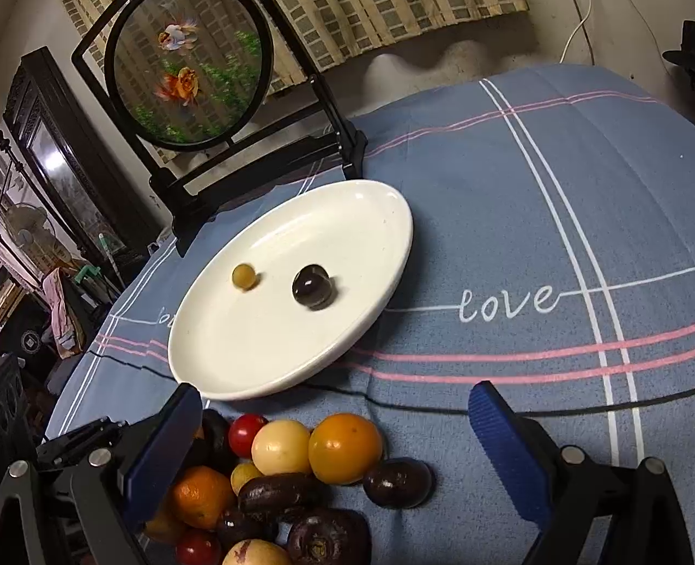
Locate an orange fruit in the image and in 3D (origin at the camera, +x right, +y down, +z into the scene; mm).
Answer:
[344, 447], at (-1, 81, 151)

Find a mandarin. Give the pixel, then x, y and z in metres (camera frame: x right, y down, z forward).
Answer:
(203,496), at (-0.085, 0.127, 0.156)

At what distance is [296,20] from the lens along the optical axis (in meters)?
0.720

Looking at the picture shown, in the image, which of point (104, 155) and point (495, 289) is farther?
point (104, 155)

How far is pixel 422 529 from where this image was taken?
0.415 feet

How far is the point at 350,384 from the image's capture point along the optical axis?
0.210m

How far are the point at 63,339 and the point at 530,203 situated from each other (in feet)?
7.822

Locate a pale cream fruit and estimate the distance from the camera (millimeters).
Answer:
(281, 447), 163 millimeters

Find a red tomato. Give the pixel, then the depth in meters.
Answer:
(247, 435), 0.190 meters

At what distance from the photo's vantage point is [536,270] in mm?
195

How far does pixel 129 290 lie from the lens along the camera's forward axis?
0.521 metres

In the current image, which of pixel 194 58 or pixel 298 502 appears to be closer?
pixel 298 502

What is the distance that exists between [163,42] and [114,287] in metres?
1.801

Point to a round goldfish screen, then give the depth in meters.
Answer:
[186,61], 0.377 meters

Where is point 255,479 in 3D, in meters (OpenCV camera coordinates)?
(-0.047, 0.103, 0.148)

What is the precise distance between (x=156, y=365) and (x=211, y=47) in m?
0.433

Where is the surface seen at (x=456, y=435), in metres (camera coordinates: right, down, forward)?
(0.057, 0.079, 0.155)

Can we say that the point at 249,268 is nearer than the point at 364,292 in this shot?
No

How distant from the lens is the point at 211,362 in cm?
28.4

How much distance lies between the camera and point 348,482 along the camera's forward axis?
151 mm

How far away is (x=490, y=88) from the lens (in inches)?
16.44

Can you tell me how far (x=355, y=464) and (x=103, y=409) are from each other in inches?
14.46
